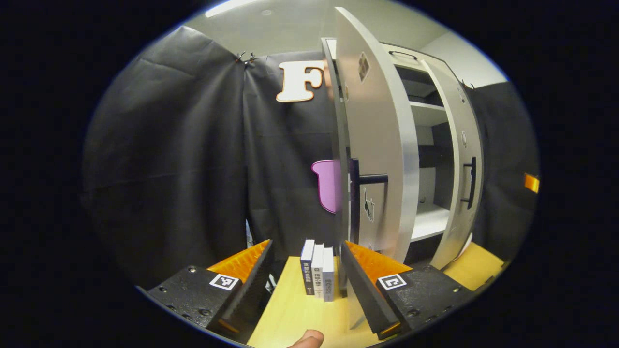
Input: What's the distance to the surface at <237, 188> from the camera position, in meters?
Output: 0.60 m
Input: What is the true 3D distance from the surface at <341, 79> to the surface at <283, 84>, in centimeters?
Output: 47 cm
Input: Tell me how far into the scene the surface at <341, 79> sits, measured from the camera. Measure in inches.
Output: 12 in
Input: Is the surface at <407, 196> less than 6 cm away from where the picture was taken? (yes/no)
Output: no
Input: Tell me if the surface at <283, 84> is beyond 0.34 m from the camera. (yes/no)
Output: yes
